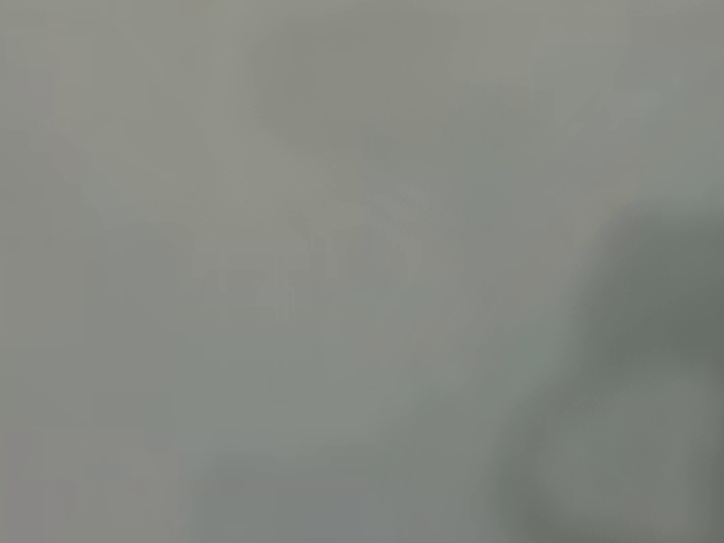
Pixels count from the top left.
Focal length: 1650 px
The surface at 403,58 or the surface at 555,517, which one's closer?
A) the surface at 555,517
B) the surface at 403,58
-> A) the surface at 555,517
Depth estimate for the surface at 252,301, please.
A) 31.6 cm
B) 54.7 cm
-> A) 31.6 cm
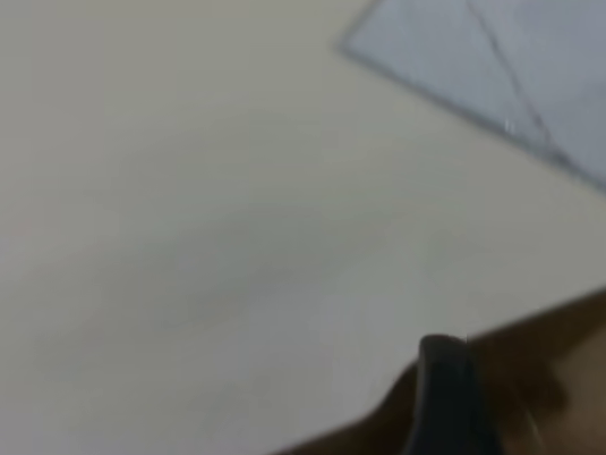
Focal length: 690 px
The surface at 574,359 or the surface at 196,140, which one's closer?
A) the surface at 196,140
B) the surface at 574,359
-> A) the surface at 196,140
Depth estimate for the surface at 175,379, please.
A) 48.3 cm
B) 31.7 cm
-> A) 48.3 cm
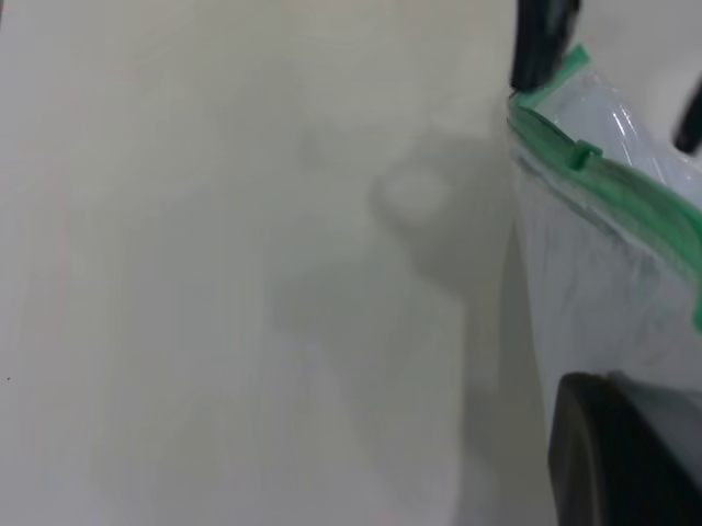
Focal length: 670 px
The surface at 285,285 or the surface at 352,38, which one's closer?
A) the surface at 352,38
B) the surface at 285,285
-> B) the surface at 285,285
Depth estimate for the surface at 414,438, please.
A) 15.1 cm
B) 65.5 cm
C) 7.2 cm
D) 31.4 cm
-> D) 31.4 cm
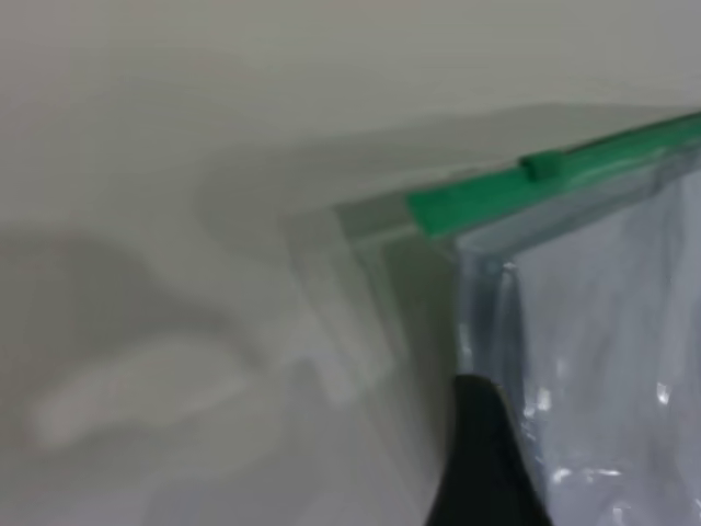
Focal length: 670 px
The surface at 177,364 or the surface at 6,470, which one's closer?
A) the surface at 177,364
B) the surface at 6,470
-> B) the surface at 6,470
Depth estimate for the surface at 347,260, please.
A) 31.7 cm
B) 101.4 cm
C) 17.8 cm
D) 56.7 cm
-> C) 17.8 cm
